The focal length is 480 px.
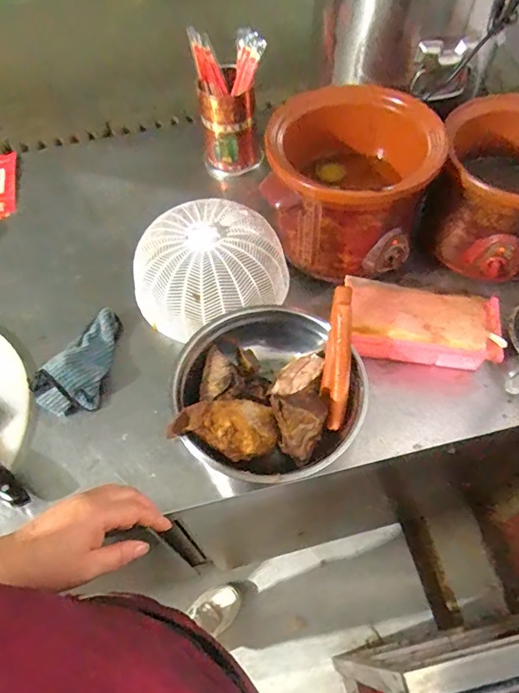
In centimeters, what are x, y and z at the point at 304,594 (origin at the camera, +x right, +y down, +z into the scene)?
(12.1, 66.0, 127.9)

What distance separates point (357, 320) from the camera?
2.109 feet

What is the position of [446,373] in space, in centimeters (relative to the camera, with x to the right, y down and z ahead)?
(27.1, 4.0, 69.6)

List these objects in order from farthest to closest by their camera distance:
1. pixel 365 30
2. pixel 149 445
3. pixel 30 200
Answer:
pixel 30 200 → pixel 365 30 → pixel 149 445

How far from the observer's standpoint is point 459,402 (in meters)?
0.672

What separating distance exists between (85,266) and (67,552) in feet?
1.769

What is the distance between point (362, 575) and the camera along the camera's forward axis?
4.243ft

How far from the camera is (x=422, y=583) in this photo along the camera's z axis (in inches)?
52.04

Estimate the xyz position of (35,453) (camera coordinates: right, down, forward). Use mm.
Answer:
(-297, 142, 637)

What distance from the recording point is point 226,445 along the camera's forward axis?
0.579 m

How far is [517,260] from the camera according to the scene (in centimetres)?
68.2

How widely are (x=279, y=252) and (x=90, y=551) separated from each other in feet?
1.551

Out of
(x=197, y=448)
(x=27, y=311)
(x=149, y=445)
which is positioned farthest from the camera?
(x=27, y=311)

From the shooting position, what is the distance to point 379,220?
2.077 ft

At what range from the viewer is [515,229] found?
2.132 feet

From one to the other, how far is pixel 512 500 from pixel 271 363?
0.848 m

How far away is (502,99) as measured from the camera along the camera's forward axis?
69.6 cm

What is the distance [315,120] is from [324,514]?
2.251 feet

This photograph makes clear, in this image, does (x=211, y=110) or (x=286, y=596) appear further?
(x=286, y=596)

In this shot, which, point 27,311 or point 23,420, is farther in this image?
point 27,311

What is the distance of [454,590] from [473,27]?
127.7 cm

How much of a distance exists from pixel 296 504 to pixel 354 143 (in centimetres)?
57.9
